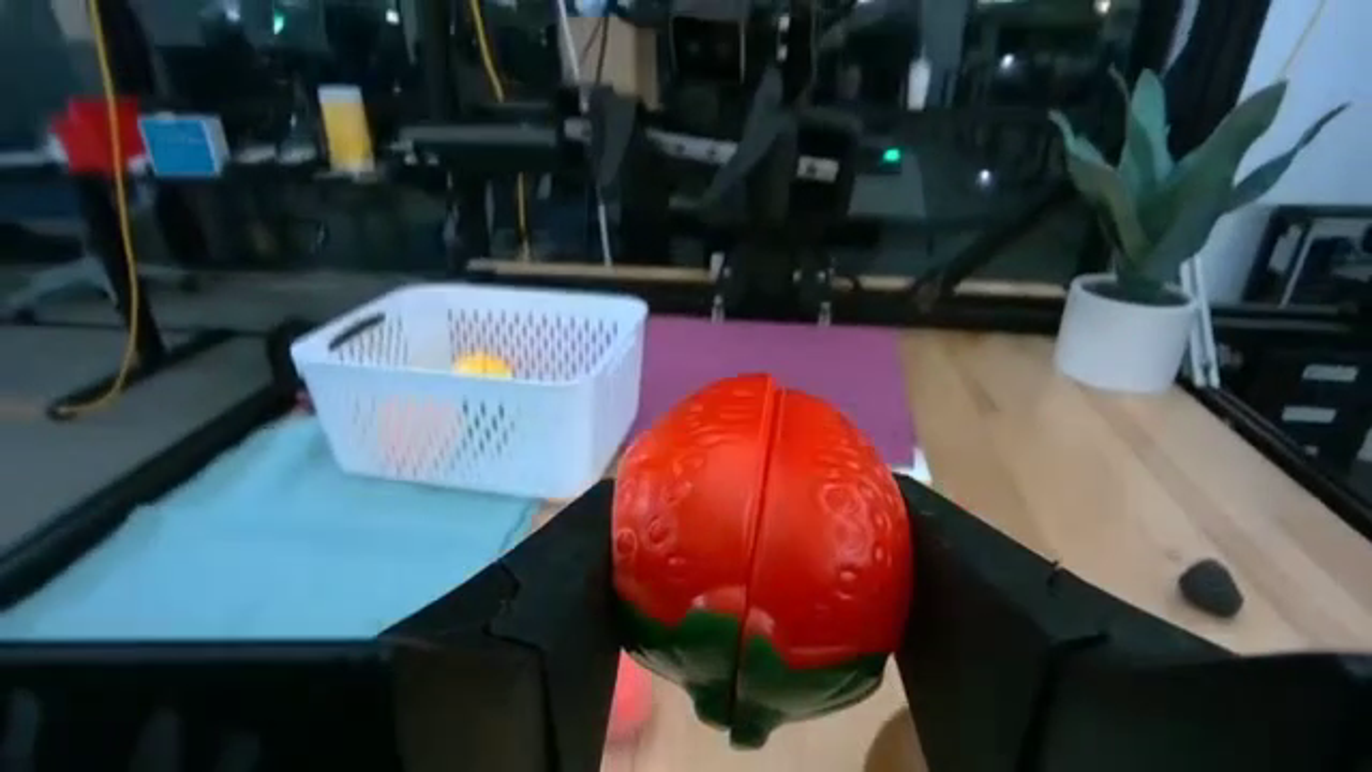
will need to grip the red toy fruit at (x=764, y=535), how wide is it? The real width of the red toy fruit at (x=764, y=535) is roughly 3.8 centimetres.
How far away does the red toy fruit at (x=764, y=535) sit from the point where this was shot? The picture puts the red toy fruit at (x=764, y=535) at a depth of 7.9 centimetres.
